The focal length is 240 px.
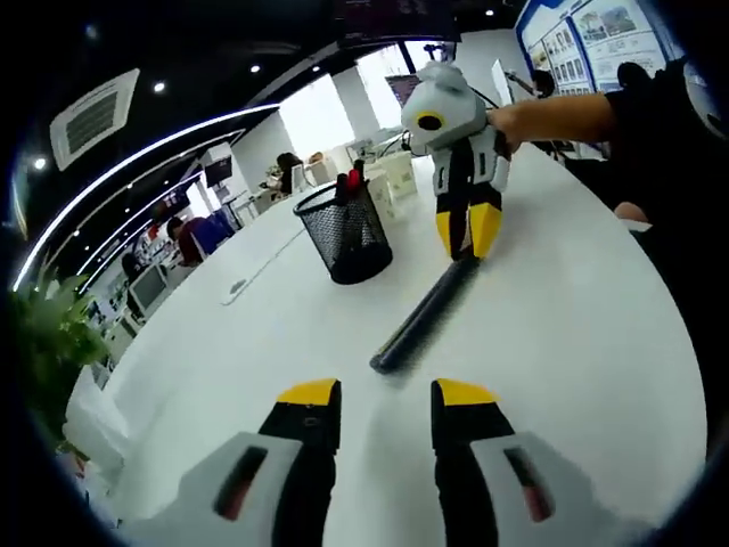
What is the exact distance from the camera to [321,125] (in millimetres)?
4174

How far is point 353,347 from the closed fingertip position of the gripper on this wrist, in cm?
7.1

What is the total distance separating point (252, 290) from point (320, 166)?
14.759 feet

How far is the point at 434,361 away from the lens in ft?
0.512

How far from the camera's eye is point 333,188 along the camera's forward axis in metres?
0.276

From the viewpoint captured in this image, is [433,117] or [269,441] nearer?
[269,441]

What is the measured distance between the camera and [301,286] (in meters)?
0.304

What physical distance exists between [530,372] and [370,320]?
13.8 cm

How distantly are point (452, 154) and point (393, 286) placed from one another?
0.506 ft

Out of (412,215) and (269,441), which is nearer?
(269,441)

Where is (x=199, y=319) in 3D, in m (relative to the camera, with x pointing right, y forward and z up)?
(-0.336, 0.347, -0.079)

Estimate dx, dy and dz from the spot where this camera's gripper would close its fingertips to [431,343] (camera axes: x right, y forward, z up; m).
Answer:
(0.039, 0.045, 0.002)

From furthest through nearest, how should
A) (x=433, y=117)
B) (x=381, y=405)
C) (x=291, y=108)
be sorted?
(x=291, y=108)
(x=433, y=117)
(x=381, y=405)

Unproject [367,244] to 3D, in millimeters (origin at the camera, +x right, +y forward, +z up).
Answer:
(-14, 246, 33)

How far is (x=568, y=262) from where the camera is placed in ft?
0.572

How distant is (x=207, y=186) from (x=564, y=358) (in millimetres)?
3720

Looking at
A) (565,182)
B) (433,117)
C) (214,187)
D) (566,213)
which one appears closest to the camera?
(433,117)

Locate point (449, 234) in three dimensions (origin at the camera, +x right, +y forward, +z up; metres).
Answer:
(0.066, 0.223, 0.041)

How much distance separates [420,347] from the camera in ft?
0.558

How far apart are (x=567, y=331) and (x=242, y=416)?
27.0 cm

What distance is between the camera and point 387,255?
0.269 meters

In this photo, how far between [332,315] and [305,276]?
0.110 m

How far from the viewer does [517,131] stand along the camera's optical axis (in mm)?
206

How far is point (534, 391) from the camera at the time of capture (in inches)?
4.32

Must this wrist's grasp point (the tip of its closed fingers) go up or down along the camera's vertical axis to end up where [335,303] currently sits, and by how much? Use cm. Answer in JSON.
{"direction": "up", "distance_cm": 2.2}

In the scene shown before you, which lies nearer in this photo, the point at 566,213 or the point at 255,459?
the point at 255,459

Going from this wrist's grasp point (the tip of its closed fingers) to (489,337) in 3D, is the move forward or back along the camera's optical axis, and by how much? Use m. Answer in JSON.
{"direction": "forward", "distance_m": 0.030}
